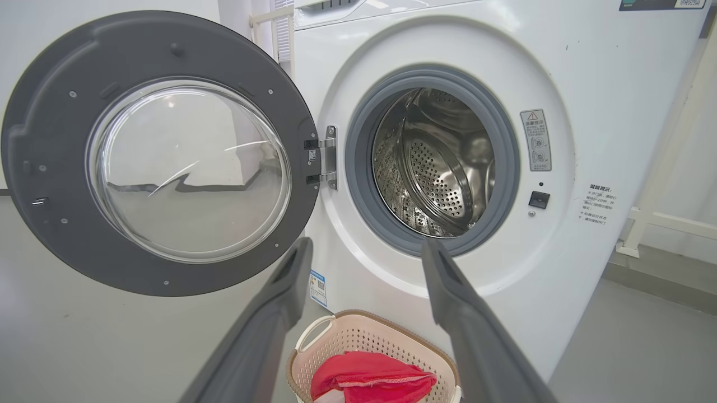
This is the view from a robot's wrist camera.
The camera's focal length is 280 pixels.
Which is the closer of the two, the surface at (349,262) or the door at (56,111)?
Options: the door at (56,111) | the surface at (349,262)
the door at (56,111)
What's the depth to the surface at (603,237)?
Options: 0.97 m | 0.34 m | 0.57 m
0.34 m
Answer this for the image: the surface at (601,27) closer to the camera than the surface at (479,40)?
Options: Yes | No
Yes
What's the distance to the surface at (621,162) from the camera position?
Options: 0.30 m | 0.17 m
0.30 m
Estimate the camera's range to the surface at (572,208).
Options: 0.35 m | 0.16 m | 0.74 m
0.35 m
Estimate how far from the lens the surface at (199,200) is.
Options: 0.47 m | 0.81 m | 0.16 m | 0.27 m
0.47 m
